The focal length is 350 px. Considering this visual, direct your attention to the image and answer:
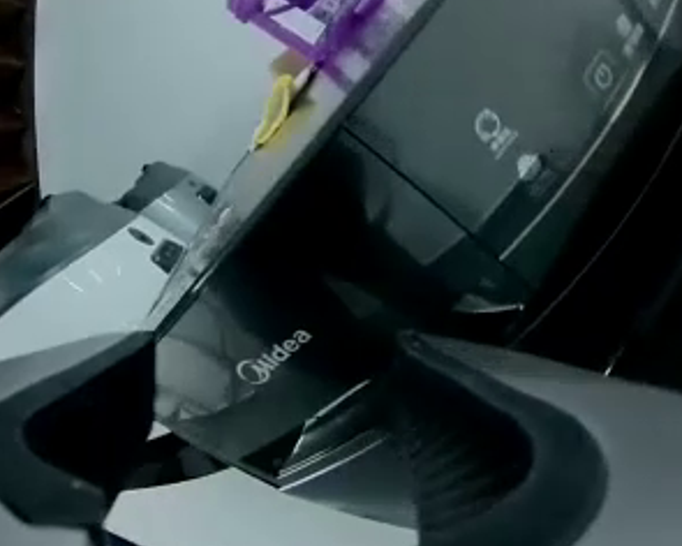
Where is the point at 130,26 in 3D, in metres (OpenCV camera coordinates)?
(-0.909, -1.056, 1.093)

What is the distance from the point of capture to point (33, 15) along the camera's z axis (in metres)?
0.890

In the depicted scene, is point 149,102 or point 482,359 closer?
point 482,359

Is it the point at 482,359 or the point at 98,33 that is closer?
the point at 482,359

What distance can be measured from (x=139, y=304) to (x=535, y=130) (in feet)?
1.584

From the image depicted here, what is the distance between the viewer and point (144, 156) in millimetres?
1361

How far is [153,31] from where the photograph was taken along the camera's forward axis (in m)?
1.138

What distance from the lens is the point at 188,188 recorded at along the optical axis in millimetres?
1137

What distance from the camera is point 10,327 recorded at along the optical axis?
0.314 metres

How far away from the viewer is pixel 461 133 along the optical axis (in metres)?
0.127

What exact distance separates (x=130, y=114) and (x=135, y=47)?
31.5 centimetres

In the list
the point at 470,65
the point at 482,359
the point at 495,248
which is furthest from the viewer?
the point at 495,248

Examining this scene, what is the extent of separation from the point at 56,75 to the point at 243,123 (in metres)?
0.940

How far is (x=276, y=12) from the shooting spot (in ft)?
1.177

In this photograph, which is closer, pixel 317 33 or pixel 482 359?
pixel 482 359

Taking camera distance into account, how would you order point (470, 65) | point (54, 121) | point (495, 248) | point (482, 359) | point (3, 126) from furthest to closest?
1. point (54, 121)
2. point (3, 126)
3. point (495, 248)
4. point (470, 65)
5. point (482, 359)

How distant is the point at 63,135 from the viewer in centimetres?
121.2

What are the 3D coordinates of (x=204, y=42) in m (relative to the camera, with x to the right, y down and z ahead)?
(-0.582, -1.004, 1.235)

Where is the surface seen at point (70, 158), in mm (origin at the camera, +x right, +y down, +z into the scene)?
(-1267, -479, 1273)

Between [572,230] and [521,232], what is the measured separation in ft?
0.090

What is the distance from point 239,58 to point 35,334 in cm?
143.0

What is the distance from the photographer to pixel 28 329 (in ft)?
1.071

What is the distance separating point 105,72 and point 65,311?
1.401 metres
